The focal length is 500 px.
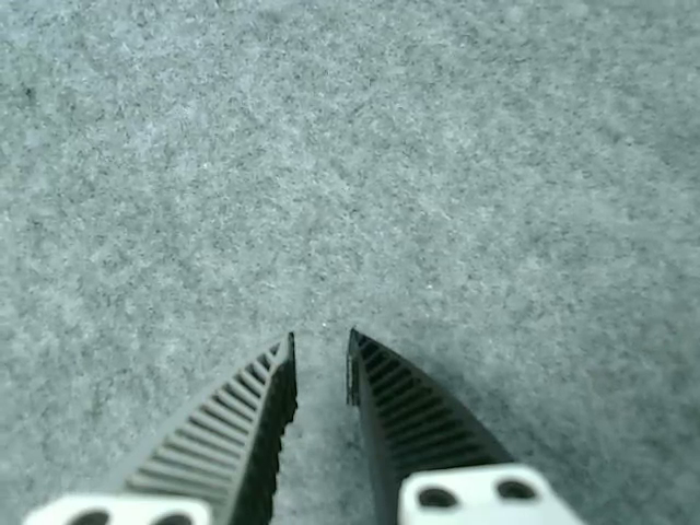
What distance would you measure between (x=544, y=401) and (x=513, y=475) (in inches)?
3.68

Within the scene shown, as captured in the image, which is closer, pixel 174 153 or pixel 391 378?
pixel 391 378

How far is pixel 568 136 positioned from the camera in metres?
0.179

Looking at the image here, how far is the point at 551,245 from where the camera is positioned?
0.560 ft

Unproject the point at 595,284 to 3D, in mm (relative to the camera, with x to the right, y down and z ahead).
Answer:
(86, 10, 167)

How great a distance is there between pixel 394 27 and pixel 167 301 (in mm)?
135

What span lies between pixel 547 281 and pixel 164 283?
133mm

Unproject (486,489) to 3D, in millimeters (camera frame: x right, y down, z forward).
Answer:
(22, 34, 73)

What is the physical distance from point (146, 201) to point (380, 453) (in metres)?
0.137

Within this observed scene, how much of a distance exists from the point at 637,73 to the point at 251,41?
0.480 feet

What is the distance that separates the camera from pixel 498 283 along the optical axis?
169 millimetres

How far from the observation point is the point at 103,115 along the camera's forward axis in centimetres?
19.5

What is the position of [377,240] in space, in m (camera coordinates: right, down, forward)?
(0.014, -0.006, 0.175)

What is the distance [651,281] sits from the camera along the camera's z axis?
0.166 meters

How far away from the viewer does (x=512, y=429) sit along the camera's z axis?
15.8 cm

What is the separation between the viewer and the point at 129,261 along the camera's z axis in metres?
0.181

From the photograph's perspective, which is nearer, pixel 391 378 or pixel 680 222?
pixel 391 378

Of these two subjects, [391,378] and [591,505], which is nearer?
[391,378]

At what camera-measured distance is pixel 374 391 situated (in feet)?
0.346

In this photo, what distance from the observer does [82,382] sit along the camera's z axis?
0.172m

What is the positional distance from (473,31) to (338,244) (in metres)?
0.098
